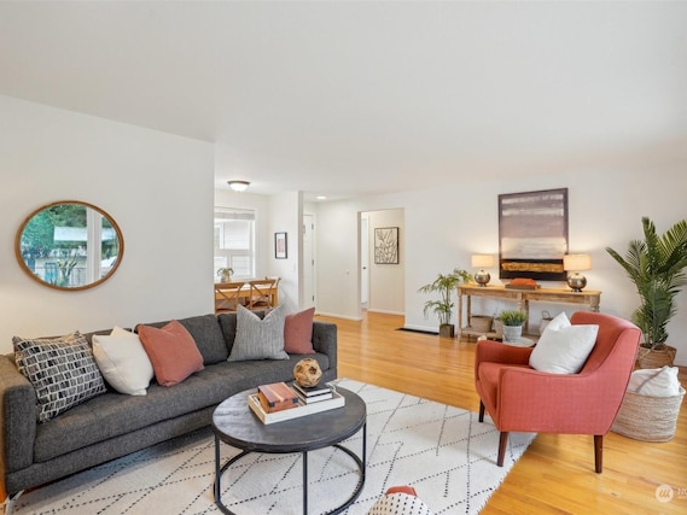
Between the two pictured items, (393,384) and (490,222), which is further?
(490,222)

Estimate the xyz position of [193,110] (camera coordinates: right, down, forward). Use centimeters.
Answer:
(-110, -109, 293)

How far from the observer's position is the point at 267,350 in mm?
3120

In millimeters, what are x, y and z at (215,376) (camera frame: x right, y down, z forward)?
(-876, 822, 2725)

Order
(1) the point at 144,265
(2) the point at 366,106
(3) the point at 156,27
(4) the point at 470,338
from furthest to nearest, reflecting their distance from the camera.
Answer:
(4) the point at 470,338
(1) the point at 144,265
(2) the point at 366,106
(3) the point at 156,27

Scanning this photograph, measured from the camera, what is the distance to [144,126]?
131 inches

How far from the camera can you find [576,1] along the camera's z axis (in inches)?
62.9

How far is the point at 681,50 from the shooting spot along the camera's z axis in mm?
1955

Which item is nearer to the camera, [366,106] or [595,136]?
[366,106]

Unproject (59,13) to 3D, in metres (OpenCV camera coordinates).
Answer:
(-1.26, -1.08, 1.79)

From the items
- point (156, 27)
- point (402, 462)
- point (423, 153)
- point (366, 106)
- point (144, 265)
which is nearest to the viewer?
point (156, 27)

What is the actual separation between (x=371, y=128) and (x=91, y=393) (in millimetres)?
2700

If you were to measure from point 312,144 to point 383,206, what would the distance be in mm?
3303

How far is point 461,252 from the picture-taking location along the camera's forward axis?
5905 mm

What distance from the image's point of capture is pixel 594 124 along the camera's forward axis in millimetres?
3093

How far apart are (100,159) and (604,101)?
3.75 m

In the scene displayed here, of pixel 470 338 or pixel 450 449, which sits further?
pixel 470 338

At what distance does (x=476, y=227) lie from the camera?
18.8 feet

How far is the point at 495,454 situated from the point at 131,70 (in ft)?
10.5

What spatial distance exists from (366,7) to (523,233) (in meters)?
4.36

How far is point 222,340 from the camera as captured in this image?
3233 millimetres

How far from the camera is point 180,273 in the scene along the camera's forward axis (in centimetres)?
362

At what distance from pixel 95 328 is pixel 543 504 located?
3.24 metres
